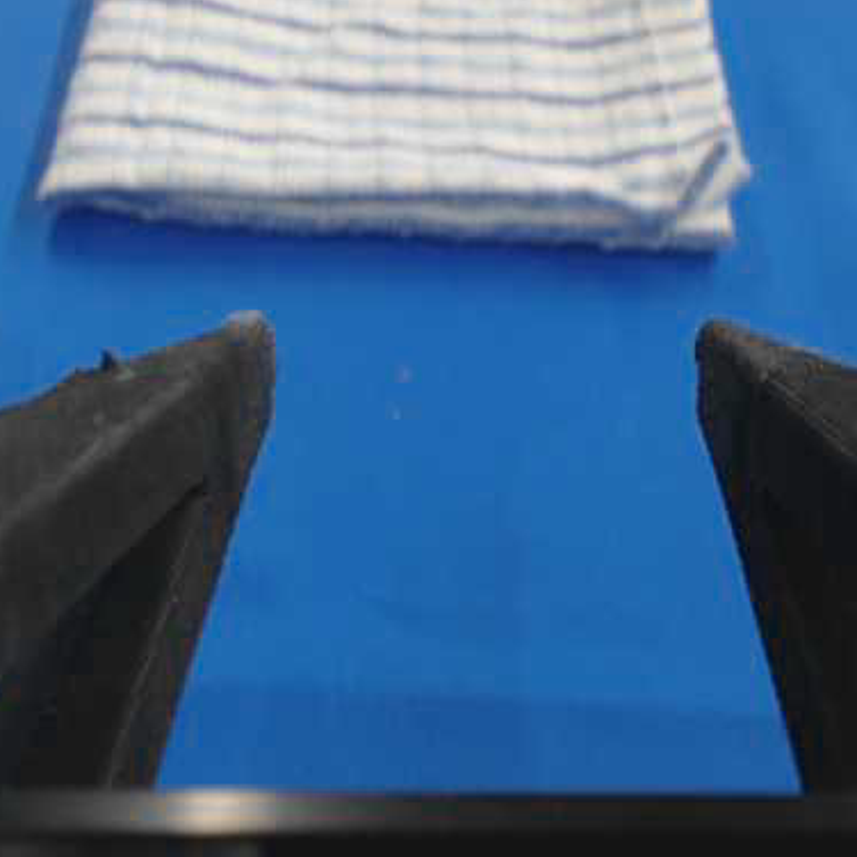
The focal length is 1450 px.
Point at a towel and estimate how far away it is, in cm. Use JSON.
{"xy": [299, 64], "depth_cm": 42.2}
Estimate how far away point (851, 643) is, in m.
0.13
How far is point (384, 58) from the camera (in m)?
0.43
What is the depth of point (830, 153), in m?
0.43
